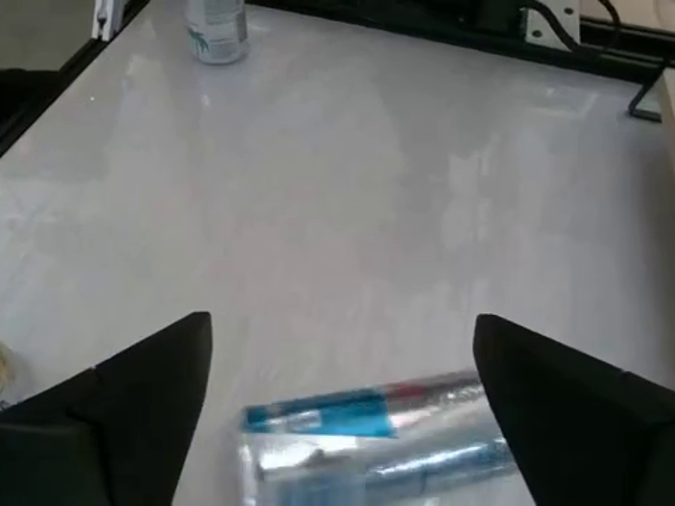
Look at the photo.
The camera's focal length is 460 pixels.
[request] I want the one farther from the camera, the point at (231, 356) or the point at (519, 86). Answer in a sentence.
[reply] My answer is the point at (519, 86).
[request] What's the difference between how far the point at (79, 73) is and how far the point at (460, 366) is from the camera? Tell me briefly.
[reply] Estimated 117mm.
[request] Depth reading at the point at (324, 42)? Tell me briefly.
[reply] Maybe 454mm.
